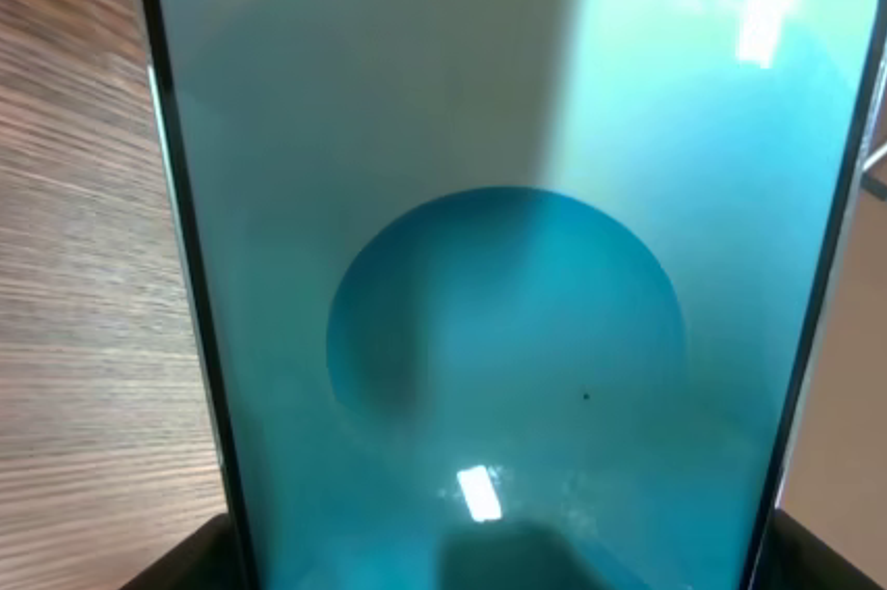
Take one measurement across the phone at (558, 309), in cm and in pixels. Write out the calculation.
Real size ≈ 7.2 cm
Opposite edges: (194, 309), (821, 309)
Size in the image = 821 - 194 = 627 px
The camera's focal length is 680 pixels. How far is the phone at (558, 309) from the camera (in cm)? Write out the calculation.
Distance = focal length × real size / size in the image = 680 × 7.2 / 627 = 7.8 cm
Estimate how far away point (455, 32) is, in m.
0.067
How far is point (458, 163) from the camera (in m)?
0.072
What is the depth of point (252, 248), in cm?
7.4
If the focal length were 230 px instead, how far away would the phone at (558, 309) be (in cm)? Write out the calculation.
Distance = focal length × real size / size in the image = 230 × 7.2 / 627 = 2.6 cm
